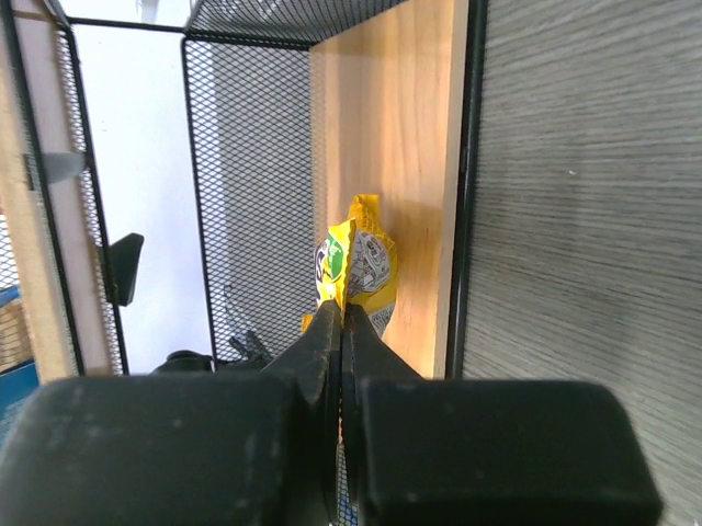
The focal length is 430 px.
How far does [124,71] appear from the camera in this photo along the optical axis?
0.671 metres

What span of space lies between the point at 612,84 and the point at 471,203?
70 millimetres

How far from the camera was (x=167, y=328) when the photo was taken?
2.612 ft

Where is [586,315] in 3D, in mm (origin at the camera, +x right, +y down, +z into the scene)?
(80, 18, 145)

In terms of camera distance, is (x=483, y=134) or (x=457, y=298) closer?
(x=483, y=134)

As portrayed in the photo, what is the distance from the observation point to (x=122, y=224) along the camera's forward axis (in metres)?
0.721

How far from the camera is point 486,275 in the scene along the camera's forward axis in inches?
7.33

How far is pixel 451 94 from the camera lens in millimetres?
172

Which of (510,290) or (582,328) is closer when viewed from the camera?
(582,328)

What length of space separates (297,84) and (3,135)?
0.898ft

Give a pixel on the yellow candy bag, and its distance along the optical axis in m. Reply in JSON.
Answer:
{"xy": [359, 262], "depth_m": 0.149}

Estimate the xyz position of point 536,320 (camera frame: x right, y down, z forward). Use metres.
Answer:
(0.071, 0.022, 0.165)

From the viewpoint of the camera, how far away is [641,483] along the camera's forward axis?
30mm

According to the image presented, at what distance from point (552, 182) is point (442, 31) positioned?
0.247ft

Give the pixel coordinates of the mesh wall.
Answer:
(251, 164)

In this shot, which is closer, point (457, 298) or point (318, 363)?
point (318, 363)

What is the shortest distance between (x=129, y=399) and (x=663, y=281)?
13.9 centimetres

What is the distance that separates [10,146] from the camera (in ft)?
0.382

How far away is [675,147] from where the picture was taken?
0.378ft

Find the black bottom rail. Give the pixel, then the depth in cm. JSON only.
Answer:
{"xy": [474, 164], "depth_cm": 18.2}
